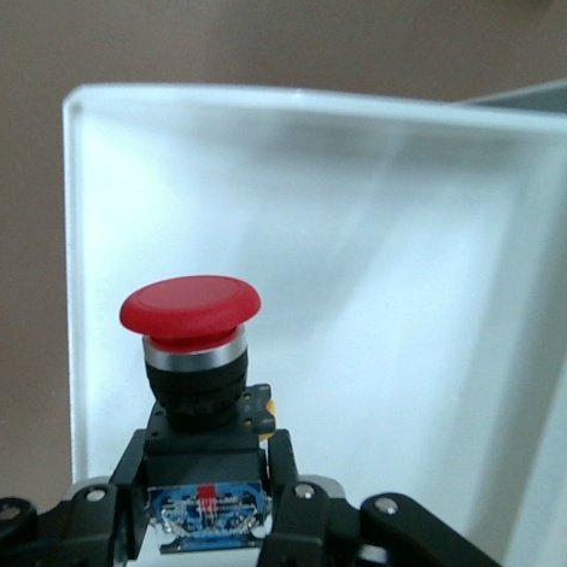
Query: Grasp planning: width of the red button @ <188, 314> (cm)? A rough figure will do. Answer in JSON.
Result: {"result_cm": 4}
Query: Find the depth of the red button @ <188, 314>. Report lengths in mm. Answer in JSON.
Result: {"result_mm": 125}
